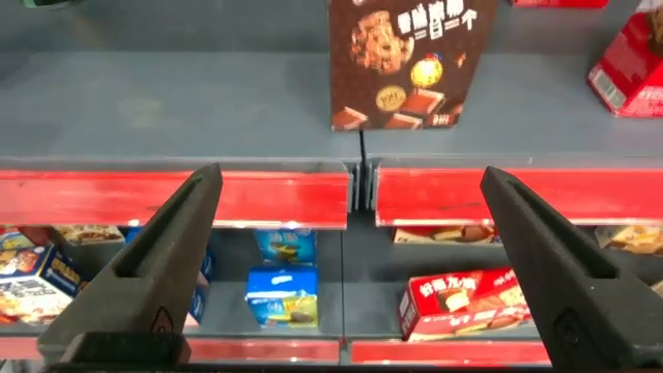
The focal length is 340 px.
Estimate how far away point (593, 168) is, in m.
0.232
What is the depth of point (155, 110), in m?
0.263
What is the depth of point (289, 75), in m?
0.291
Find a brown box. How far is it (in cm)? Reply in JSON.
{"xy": [409, 63], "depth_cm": 20.4}
